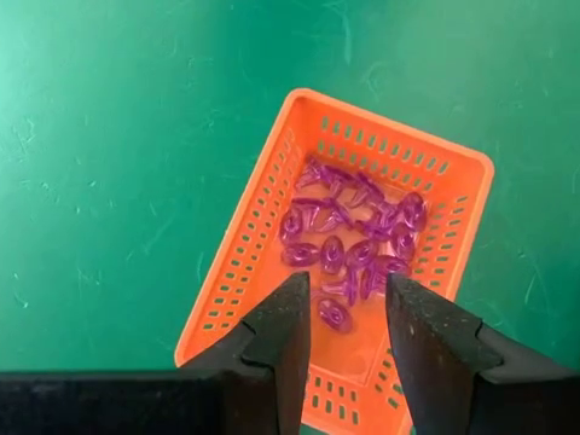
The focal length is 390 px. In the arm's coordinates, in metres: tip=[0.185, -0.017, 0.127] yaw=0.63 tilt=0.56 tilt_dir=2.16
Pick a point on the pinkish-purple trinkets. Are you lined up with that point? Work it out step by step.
Pinkish-purple trinkets: pixel (360, 251)
Spot straight below the gripper: (325, 297)
Gap right in the image ≈ 0.021 m
Gap up in the image ≈ 0.028 m
Image right, in the arm's axes = (cos(yaw), sin(yaw)) = (cos(0.63), sin(0.63)) = (0.808, 0.589)
Image up, in the arm's axes = (-sin(yaw), cos(yaw)) = (-0.589, 0.808)
Move = gap right * image right + gap up * image up = 0.021 * (0.808, 0.589) + 0.028 * (-0.589, 0.808) = (0.000, 0.035) m
Target = tip + move = (0.185, -0.017) + (0.000, 0.035) = (0.185, 0.018) m
Distance to move = sqrt(0.000^2 + 0.035^2) = 0.035 m
Lined up (within 0.02 m)? 0.035 >= 0.02, so no
